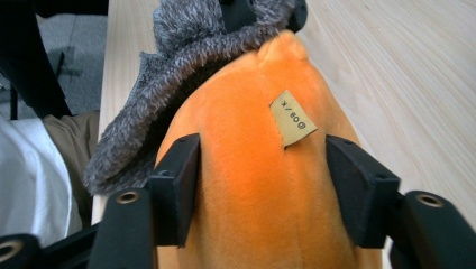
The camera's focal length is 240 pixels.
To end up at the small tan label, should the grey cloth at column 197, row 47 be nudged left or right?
Right.

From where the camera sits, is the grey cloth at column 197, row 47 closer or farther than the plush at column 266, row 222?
Farther.

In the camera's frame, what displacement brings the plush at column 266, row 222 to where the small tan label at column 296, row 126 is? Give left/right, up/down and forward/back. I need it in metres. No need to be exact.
Right by 0.01 meters, up by 0.03 meters and forward by 0.01 meters.

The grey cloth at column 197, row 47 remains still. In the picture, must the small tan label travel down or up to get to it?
Up.

